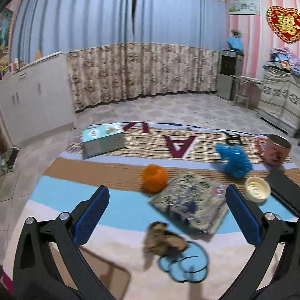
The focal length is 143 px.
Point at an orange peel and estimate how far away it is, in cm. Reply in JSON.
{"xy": [154, 178], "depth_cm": 24.0}
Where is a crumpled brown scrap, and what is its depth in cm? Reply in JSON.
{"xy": [164, 240], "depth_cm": 14.8}
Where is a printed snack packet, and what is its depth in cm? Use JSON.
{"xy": [189, 205], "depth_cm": 20.9}
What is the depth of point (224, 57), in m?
2.266
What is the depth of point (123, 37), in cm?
157.2
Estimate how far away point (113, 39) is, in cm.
153.0
